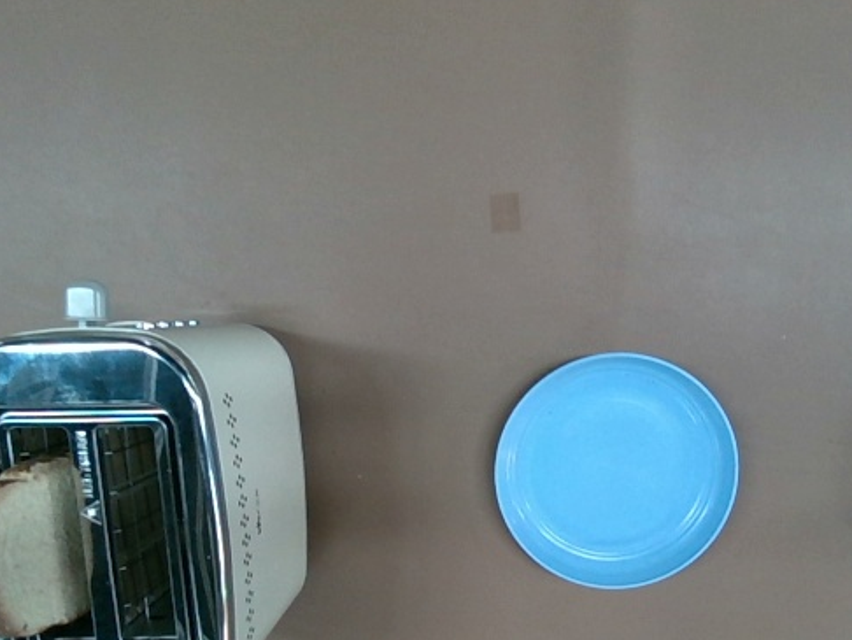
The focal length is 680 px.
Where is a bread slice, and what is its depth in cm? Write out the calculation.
Location: (20, 544)
Opposite edges: (5, 470), (39, 633)
Apparent span = sqrt((39 - 5)^2 + (633 - 470)^2) = 167 px
Actual span: about 9.8 cm
Depth = focal length * actual span / apparent span = 680 * 9.8 / 167 = 39.9 cm
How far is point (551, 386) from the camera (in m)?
0.547
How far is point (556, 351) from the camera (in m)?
0.560
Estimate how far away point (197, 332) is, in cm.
44.5
